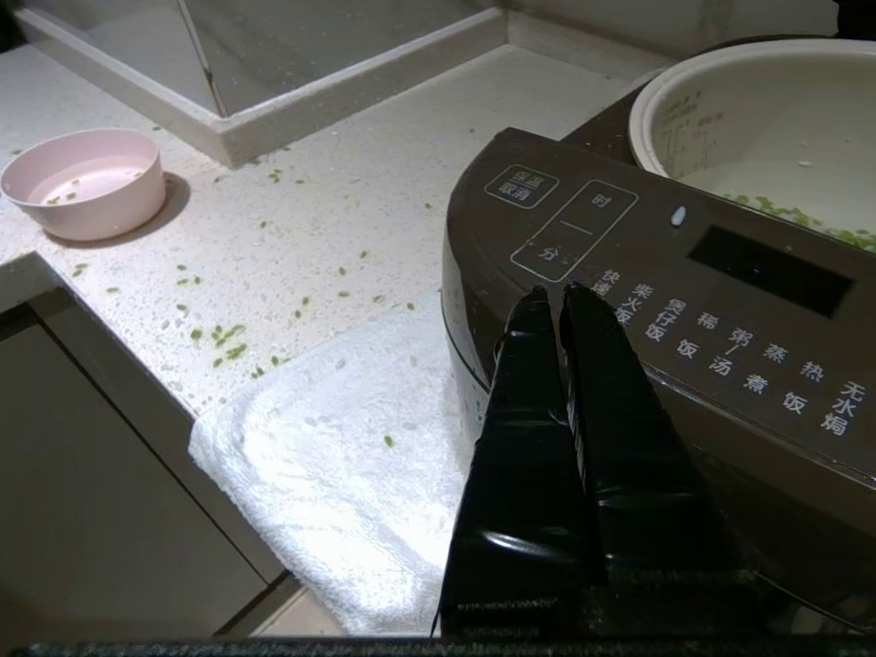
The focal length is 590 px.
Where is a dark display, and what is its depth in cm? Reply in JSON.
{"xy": [728, 252], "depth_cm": 17.2}
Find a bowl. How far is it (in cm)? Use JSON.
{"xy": [83, 181], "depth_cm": 53.3}
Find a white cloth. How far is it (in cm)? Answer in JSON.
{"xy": [347, 500], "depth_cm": 32.9}
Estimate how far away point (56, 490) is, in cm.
64.1
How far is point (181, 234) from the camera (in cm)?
50.5
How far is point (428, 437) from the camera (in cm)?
35.7
